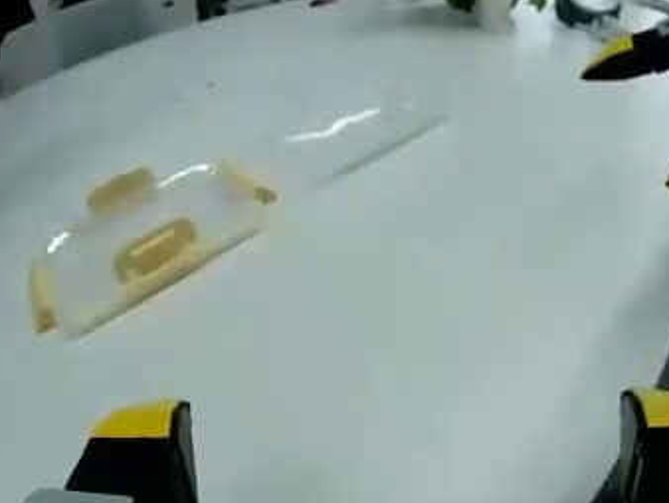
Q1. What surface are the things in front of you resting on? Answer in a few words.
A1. A smooth white table

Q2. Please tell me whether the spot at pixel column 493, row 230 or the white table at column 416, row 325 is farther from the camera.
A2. The spot at pixel column 493, row 230.

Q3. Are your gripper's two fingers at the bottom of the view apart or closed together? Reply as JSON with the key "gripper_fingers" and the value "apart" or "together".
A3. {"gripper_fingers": "apart"}

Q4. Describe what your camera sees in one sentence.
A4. A clear lid with yellowish clips lies on a white table next to another transparent item, with black and yellow gripper tips at the edges of the view and some blurry objects in the background.

